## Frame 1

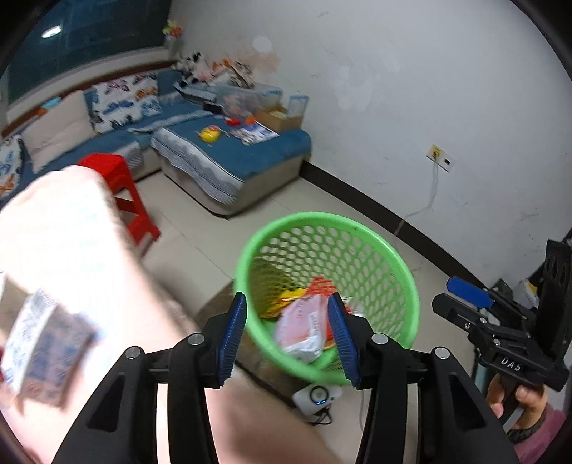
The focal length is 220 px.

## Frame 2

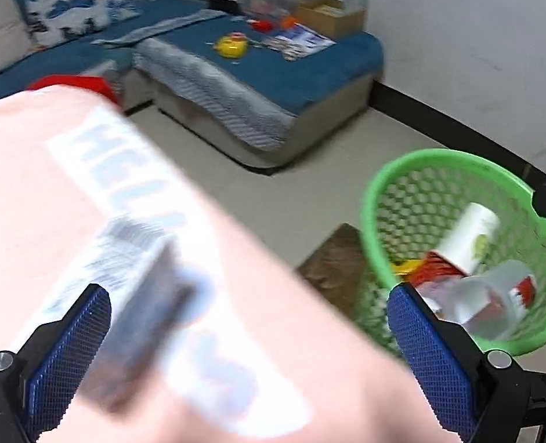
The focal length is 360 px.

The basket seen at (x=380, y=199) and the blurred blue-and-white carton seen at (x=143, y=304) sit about 27 cm from each other.
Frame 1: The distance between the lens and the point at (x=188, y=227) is 111 cm.
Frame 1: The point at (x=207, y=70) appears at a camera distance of 140 cm.
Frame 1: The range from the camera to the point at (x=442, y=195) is 107 cm.
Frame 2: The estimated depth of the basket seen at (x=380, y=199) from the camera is 38 cm.
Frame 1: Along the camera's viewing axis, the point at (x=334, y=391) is 37 cm out.
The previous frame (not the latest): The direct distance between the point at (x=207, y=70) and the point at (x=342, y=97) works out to 124 cm.
